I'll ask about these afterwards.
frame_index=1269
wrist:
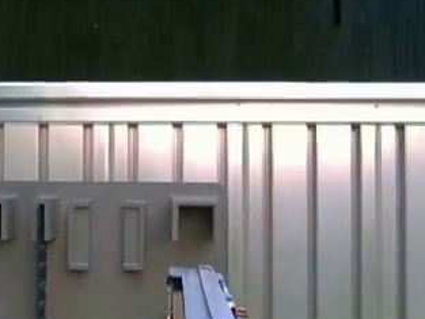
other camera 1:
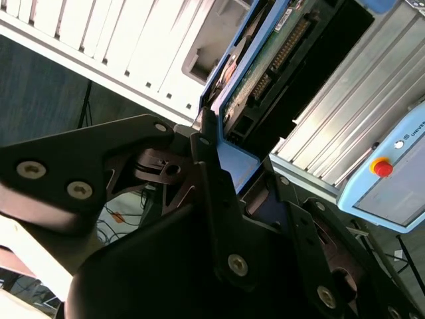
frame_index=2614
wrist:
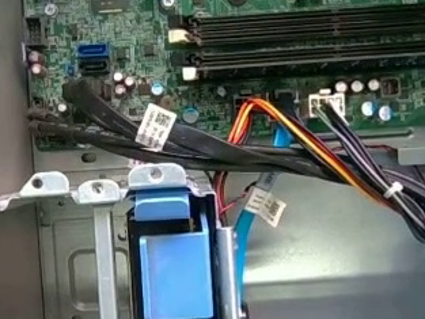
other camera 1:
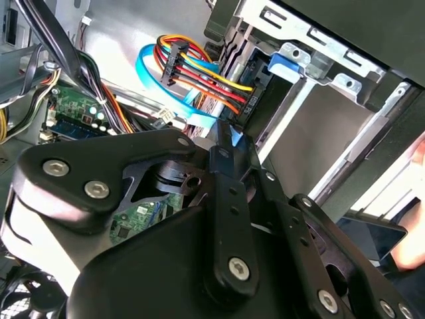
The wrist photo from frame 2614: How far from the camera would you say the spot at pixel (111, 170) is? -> 316 mm
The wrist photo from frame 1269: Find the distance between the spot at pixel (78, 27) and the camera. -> 1277 mm
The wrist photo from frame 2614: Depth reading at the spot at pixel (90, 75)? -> 300 mm
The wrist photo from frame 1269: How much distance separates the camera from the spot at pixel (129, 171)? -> 471 mm
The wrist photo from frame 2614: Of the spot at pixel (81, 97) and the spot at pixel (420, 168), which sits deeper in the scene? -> the spot at pixel (420, 168)
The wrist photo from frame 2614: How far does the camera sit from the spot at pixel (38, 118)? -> 275 mm
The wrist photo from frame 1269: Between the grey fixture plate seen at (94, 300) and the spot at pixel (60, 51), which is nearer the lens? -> the grey fixture plate seen at (94, 300)
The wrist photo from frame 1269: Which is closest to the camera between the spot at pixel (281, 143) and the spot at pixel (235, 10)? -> the spot at pixel (281, 143)
